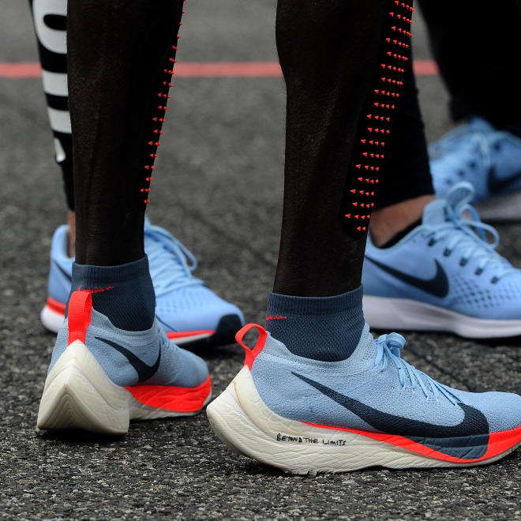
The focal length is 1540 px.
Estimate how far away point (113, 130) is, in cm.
135.2
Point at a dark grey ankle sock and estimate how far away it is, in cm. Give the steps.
Position in the image: (317, 324)
Edge pixels: (266, 321), (362, 326)
Apparent size = √((362 − 266)² + (326 − 321)²) = 96 px
Real size ≈ 8.5 cm
Distance = focal length × real size ÷ apparent size = 1540 × 8.5 ÷ 96 = 136.4 cm
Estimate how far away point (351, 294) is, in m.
1.36
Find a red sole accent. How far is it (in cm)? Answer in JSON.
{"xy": [412, 446], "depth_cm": 140.0}
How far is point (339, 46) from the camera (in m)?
1.28
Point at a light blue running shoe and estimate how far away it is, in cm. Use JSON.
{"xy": [361, 411], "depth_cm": 138.0}
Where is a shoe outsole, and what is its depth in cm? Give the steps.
Position in the image: (317, 440)
Edge pixels: (208, 421), (511, 451)
Apparent size = √((511 − 208)² + (451 − 421)²) = 304 px
Real size ≈ 27.0 cm
Distance = focal length × real size ÷ apparent size = 1540 × 27.0 ÷ 304 = 136.8 cm
